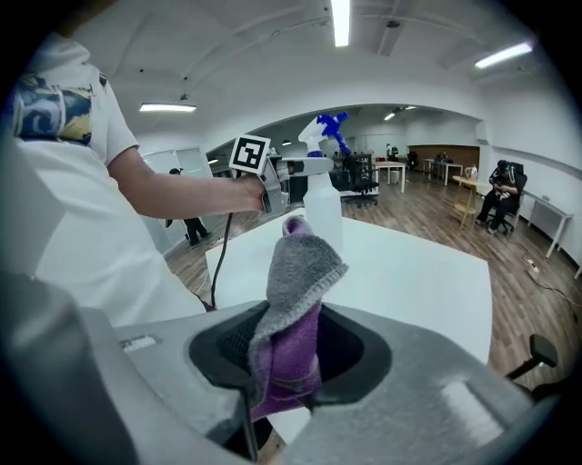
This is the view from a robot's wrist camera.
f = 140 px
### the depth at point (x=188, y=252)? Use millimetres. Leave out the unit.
2350

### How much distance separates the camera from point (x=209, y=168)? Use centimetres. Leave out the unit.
372.5

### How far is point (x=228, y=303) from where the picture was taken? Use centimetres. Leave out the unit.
33.3

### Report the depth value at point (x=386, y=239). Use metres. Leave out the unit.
0.422

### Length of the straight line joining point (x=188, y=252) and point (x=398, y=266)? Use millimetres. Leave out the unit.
3141

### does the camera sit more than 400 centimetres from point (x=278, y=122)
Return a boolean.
false

